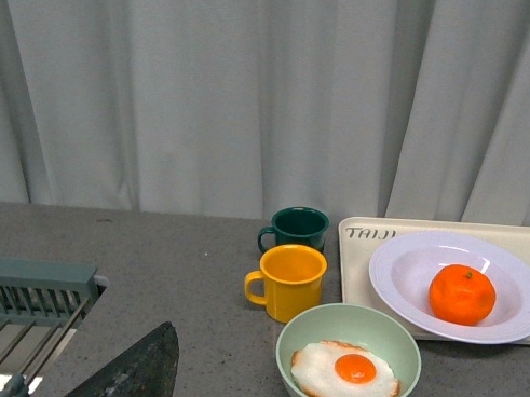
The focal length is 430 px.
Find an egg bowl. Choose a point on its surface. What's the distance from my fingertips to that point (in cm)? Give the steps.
Where the fingertips would meet: pixel (358, 338), depth ≈ 10.2 cm
Egg bowl: pixel (348, 367), depth ≈ 42.7 cm
Ahead = object depth − fingertip depth = 42.7 − 10.2 = 32.5 cm
Right of the fingertips ≈ 2.3 cm
Down from the fingertips ≈ 8.8 cm
Total distance = √(ahead² + right² + down²) = √(32.5² + 2.3² + 8.8²) = 33.7 cm
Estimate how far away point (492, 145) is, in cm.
62.9
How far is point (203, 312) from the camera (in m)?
0.525
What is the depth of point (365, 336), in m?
0.461
